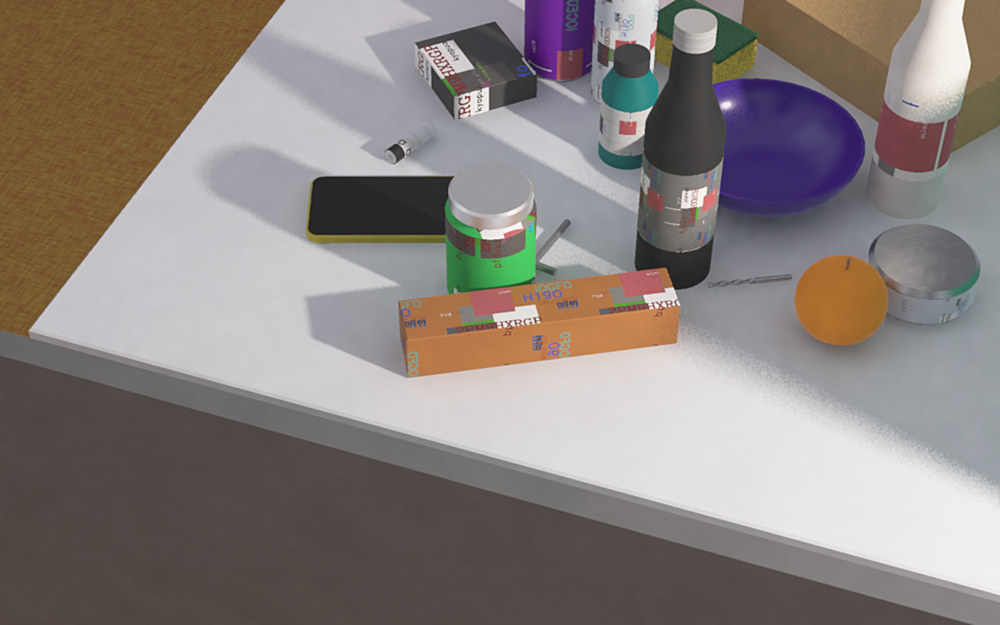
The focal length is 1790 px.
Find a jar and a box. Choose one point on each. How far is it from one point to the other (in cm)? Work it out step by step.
Jar: pixel (490, 229), depth ~ 131.0 cm
Box: pixel (538, 322), depth ~ 131.2 cm
Offset across the image ~ 7.7 cm
Depth offset = 131.2 - 131.0 = 0.2 cm
Distance = sqrt(offset across the image**2 + depth offset**2) = sqrt(7.7**2 + 0.2**2) = 7.7 cm
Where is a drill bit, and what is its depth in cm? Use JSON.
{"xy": [752, 280], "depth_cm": 139.9}
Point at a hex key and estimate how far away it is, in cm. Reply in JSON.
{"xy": [548, 247], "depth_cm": 142.4}
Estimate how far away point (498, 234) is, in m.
1.314
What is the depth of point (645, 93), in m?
1.453
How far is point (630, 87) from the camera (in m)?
1.448
